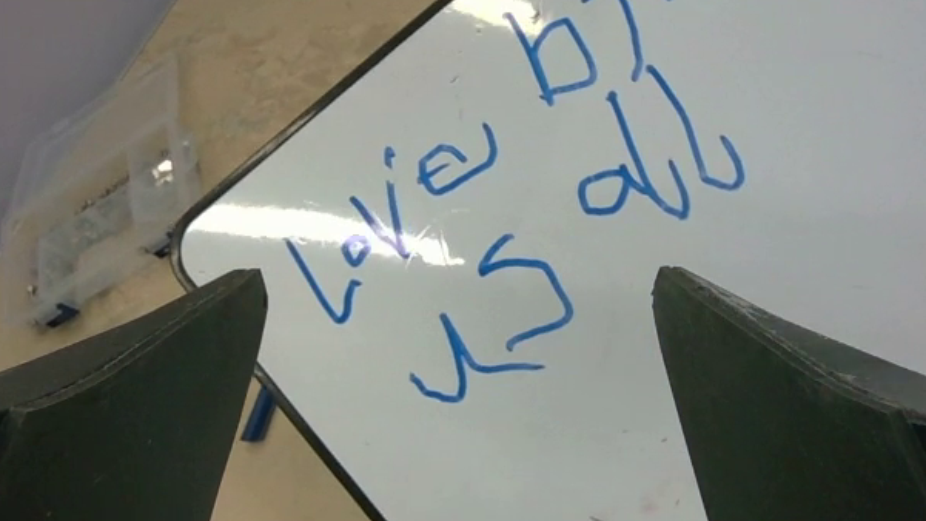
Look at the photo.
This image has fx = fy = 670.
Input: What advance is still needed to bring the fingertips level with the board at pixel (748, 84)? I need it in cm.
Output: Roughly 17.3 cm.
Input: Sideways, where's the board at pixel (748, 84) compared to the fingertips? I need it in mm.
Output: Probably 142 mm to the right.
